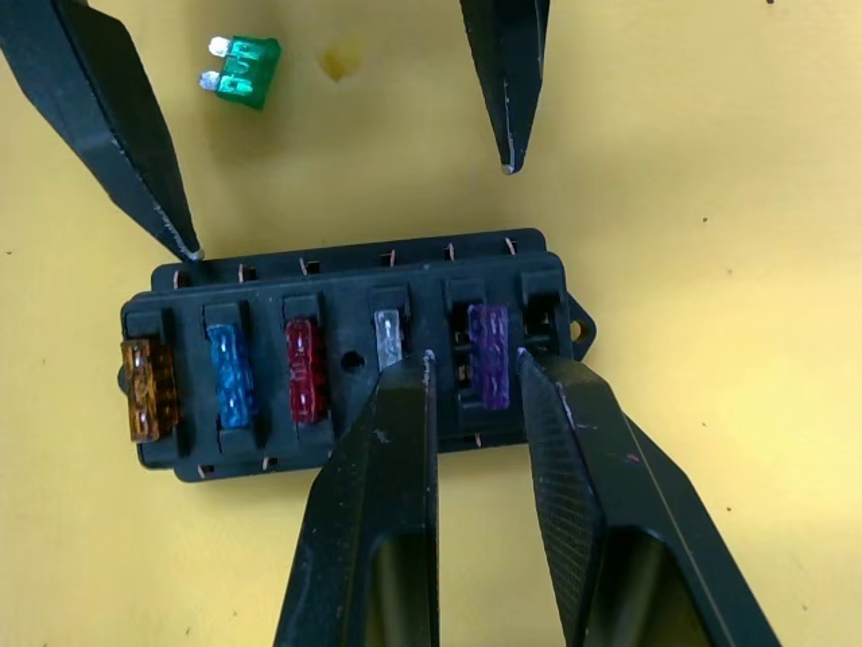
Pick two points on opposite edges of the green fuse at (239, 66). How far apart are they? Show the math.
Actual span ≈ 1.7 cm
Endpoints: (229, 100), (249, 36)
Span in pixels = √((249 − 229)² + (100 − 36)²) = 67 px
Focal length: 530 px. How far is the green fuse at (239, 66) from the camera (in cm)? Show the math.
Distance from the camera = focal length × actual span ÷ span in pixels = 530 × 1.7 ÷ 67 = 13.4 cm
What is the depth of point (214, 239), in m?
0.135
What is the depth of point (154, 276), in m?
0.116
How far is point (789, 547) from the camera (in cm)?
12.7
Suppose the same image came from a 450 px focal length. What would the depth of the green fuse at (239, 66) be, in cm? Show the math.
Distance from the camera = focal length × actual span ÷ span in pixels = 450 × 1.7 ÷ 67 = 11.4 cm
